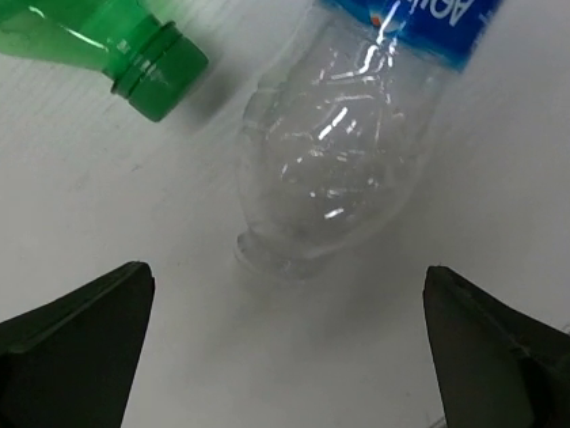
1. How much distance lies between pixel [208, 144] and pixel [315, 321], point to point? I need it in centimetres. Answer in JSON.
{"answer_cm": 9.7}
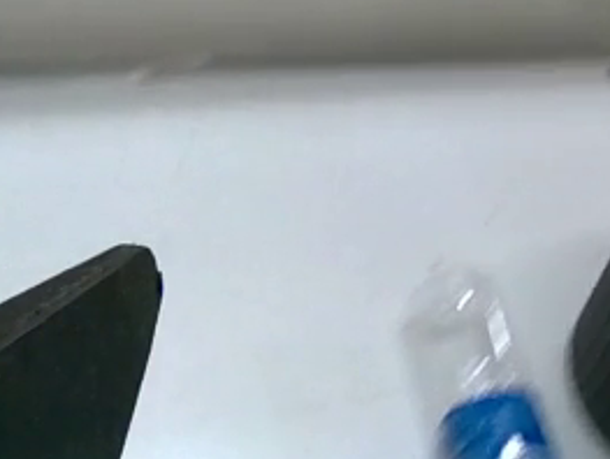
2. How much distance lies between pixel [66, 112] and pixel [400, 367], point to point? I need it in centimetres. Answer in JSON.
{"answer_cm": 32.6}
